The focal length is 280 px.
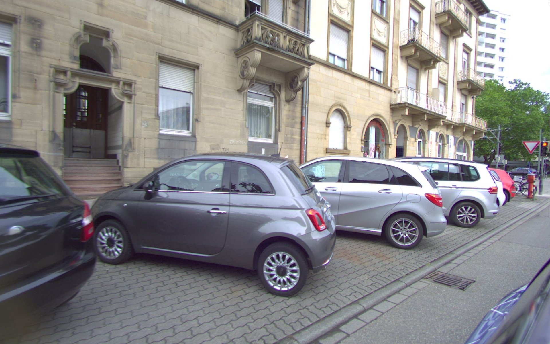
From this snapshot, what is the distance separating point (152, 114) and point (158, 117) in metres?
0.17

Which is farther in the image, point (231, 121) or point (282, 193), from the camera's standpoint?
point (231, 121)

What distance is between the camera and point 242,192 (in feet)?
10.9

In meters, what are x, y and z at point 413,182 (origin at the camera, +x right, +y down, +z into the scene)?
(2.58, 0.24, 5.16)

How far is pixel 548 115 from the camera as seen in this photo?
192 ft

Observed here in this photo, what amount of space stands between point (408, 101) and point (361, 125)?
11.6 feet

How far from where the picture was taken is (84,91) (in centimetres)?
930

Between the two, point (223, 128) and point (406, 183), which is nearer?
point (406, 183)

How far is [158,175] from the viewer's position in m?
3.62

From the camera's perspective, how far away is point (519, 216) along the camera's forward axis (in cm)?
878

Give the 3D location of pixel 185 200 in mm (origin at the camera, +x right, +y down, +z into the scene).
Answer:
(-1027, 371, 3418)

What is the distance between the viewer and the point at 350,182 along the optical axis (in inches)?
210

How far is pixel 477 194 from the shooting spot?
22.7ft

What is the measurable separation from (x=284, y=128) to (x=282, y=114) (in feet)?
1.78

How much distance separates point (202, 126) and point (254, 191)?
6.17 metres

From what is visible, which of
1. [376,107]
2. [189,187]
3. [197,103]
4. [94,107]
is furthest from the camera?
[376,107]

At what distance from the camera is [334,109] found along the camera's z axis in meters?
13.5

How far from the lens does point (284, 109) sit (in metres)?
11.1

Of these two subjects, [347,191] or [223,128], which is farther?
[223,128]

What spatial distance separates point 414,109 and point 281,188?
16.8 metres

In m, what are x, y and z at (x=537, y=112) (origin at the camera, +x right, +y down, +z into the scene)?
(52.36, -10.60, 55.94)

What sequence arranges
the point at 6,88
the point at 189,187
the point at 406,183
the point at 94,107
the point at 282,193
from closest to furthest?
1. the point at 282,193
2. the point at 189,187
3. the point at 406,183
4. the point at 6,88
5. the point at 94,107

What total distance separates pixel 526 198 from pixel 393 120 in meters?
7.06
